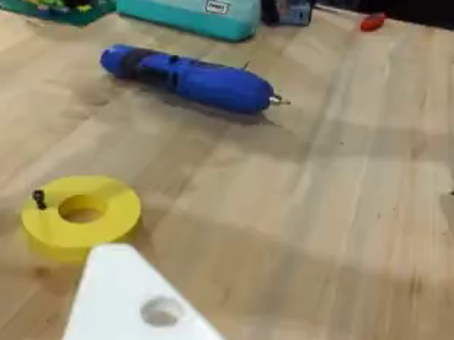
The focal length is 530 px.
To grasp the blue screwdriver, what opening width is needed (m)? Answer: Approximately 0.047 metres.
Which is more close to camera, the yellow disc or the blue screwdriver? Answer: The yellow disc.
How far does the camera sit from the small dark screw (m)? Answer: Approximately 0.401 metres.
longest dimension the blue screwdriver
Measure in m. Answer: Approximately 0.212 metres.
